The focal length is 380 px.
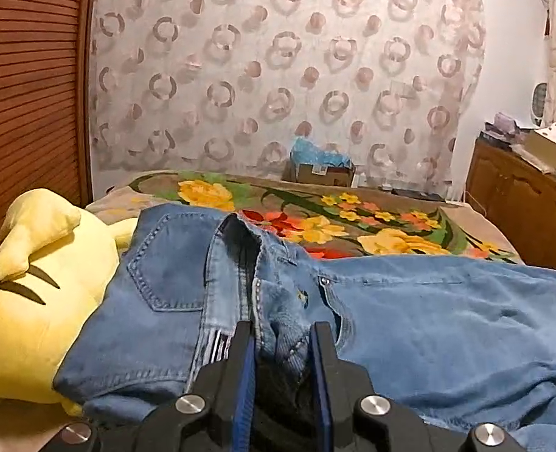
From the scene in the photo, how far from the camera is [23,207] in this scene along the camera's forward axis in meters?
0.463

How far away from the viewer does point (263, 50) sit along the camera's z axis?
1679 mm

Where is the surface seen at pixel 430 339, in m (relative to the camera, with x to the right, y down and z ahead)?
(0.140, 0.103, 0.314)

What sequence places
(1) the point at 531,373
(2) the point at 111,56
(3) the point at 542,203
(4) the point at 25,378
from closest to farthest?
(1) the point at 531,373
(4) the point at 25,378
(3) the point at 542,203
(2) the point at 111,56

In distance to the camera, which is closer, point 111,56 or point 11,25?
point 11,25

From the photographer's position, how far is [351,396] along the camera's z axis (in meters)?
0.079

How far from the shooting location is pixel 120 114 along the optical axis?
5.732ft

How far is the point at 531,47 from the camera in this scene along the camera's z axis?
1.667 m

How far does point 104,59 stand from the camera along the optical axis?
1623mm

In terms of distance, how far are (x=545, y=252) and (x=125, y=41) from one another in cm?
221.6

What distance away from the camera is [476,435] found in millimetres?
62

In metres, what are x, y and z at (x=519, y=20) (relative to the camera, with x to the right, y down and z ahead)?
(1.389, -1.215, 1.605)

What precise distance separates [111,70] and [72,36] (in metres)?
0.928

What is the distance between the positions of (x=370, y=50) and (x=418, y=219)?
3.238 ft

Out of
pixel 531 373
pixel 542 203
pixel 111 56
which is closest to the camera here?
pixel 531 373

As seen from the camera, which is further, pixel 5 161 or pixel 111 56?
pixel 111 56

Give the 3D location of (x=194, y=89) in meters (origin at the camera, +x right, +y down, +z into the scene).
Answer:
(-0.411, -0.675, 1.729)

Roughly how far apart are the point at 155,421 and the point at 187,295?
0.738ft

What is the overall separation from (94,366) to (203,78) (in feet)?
5.681

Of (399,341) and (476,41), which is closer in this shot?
(399,341)

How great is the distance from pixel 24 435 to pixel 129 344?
322 millimetres

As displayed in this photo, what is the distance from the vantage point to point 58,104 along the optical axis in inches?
31.90

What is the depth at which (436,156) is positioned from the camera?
75.10 inches
